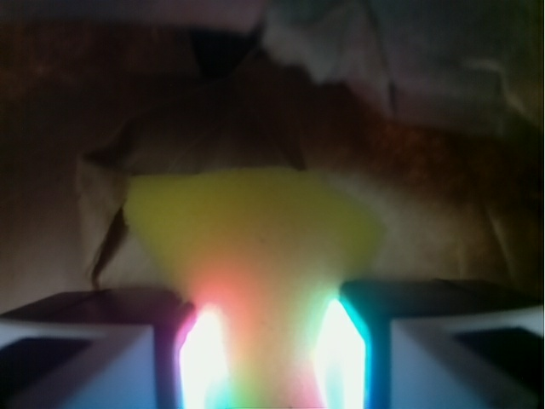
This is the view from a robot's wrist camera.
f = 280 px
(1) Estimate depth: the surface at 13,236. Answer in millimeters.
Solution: About 76 millimeters
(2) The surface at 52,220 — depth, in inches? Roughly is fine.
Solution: About 3 inches
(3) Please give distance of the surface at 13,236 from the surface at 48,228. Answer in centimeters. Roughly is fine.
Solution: About 1 centimeter
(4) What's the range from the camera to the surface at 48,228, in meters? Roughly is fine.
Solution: About 0.08 meters
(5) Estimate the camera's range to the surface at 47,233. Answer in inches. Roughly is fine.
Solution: About 3 inches
